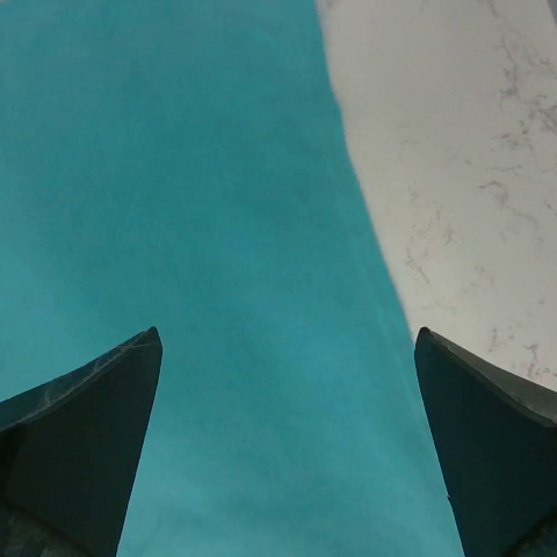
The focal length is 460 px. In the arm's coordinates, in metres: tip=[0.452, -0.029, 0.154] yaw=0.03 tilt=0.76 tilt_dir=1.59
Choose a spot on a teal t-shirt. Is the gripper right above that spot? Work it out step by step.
Teal t-shirt: at (138, 168)
Spot straight below the gripper: (287, 289)
Offset right in the image ≈ -0.090 m
Offset up in the image ≈ 0.075 m
Image right, in the arm's axes = (cos(yaw), sin(yaw)) = (cos(0.03), sin(0.03)) = (1.000, 0.030)
Image up, in the arm's axes = (-sin(yaw), cos(yaw)) = (-0.030, 1.000)
Move = offset right × image right + offset up × image up = -0.090 × (1.000, 0.030) + 0.075 × (-0.030, 1.000) = (-0.092, 0.072) m
Goal = tip + move = (0.452, -0.029) + (-0.092, 0.072) = (0.360, 0.043) m
Length of the move = √((-0.092)² + 0.072²) = 0.117 m
Lined up (within 0.02 m)? 0.117 ≥ 0.02, so no
